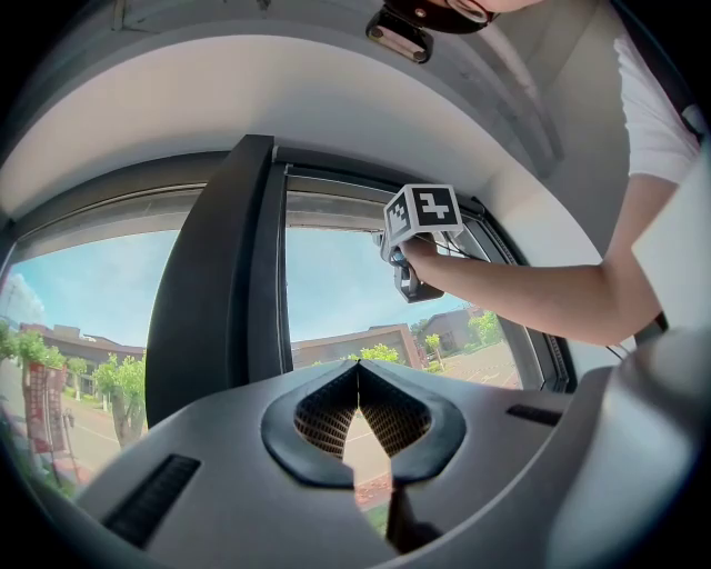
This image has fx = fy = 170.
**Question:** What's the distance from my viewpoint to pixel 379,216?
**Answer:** 54.7 centimeters

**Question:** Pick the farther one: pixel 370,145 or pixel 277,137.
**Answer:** Pixel 370,145

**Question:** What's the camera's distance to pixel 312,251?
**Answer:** 43.4 centimeters

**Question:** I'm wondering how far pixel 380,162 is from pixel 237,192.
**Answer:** 45.5 centimeters

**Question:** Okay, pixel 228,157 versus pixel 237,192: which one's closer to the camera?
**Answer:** Pixel 237,192

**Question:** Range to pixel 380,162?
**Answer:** 47.5 centimeters

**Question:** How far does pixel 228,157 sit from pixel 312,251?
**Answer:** 29.0 centimeters

